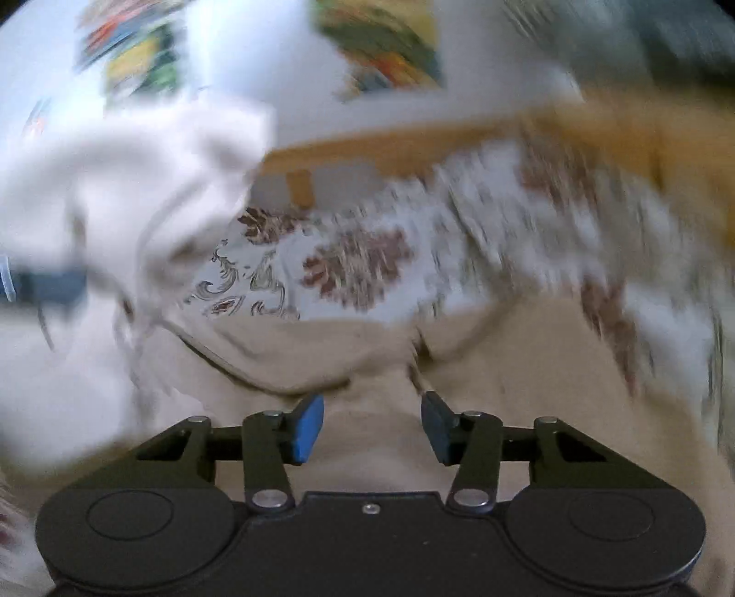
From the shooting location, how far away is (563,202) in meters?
0.396

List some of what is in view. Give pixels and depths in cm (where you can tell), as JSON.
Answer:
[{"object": "trousers", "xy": [506, 368]}, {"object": "sheet", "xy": [359, 262], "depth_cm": 44.8}]

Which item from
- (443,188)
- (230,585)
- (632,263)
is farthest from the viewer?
(443,188)

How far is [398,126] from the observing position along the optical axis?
0.649 meters

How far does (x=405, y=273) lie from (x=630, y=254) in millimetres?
284

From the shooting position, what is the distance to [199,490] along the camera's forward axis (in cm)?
5.3

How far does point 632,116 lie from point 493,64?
37.2cm

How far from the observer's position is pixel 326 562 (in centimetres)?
4.0

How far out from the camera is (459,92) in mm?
613

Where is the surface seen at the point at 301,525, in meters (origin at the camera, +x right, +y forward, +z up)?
(-0.012, 0.048, -0.034)

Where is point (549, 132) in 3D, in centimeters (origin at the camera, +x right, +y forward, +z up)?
(35.9, 55.1, 37.2)

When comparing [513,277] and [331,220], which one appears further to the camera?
[331,220]

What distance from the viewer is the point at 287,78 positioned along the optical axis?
0.589 m

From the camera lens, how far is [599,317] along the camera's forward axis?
0.775 ft

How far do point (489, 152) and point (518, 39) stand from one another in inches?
15.03

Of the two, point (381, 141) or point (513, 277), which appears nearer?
point (513, 277)

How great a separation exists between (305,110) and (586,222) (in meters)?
0.588

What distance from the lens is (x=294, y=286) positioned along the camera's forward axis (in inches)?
17.38
